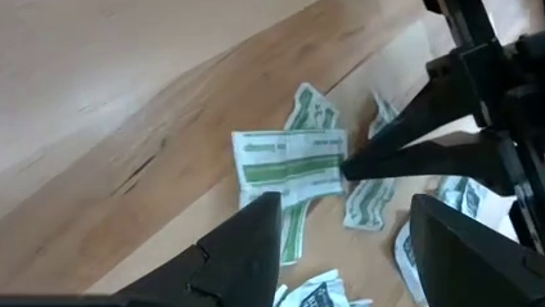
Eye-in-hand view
[INFO] point column 504, row 192 depth (from camera): 18.5 cm
[INFO] sensor-to-point column 327, row 221 distance: 21.3 cm
[INFO] closer to viewer point column 433, row 245 vs point column 210, row 224: Point column 433, row 245
[INFO] depth of point column 490, row 73: 18.3 cm
[INFO] Euclidean point column 210, row 224–point column 469, row 16: 15.6 cm
[INFO] distance camera to point column 88, row 112: 13.5 cm
[INFO] point column 469, row 16 depth: 19.4 cm
[INFO] real distance point column 504, row 192 to point column 490, row 73: 5.5 cm
